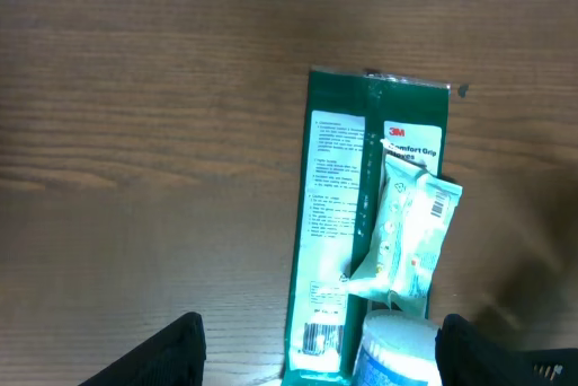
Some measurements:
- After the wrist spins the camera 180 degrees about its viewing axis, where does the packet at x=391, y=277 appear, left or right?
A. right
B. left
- B.
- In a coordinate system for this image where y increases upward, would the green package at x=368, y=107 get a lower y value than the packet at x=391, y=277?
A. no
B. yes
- A.
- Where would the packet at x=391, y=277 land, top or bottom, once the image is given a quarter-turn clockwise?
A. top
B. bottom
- B.
